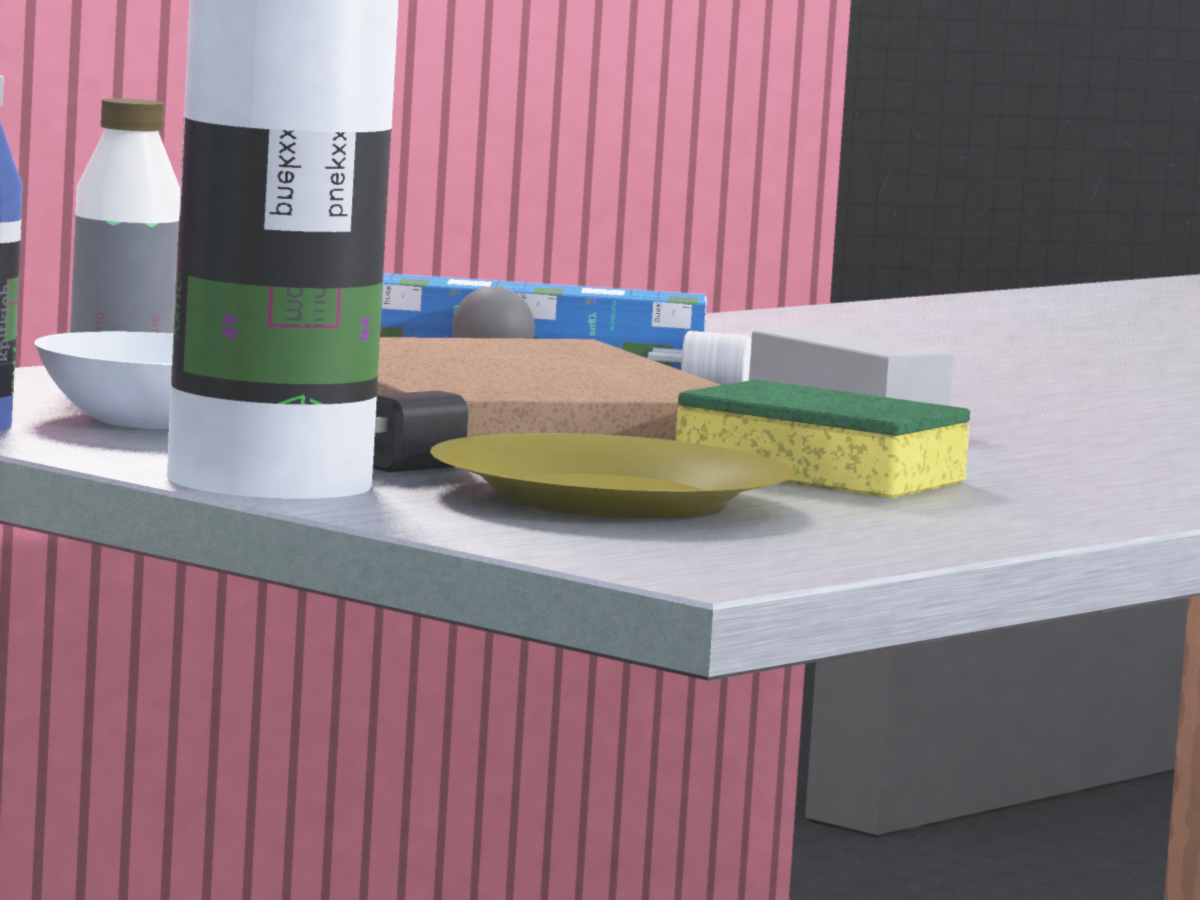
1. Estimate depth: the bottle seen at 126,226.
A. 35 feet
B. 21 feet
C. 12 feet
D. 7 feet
D
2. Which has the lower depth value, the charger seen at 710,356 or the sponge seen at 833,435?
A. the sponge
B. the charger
A
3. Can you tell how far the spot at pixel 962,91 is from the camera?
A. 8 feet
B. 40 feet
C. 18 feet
C
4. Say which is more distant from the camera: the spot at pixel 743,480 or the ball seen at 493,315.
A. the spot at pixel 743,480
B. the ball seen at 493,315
B
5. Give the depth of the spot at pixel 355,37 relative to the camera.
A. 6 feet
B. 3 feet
A
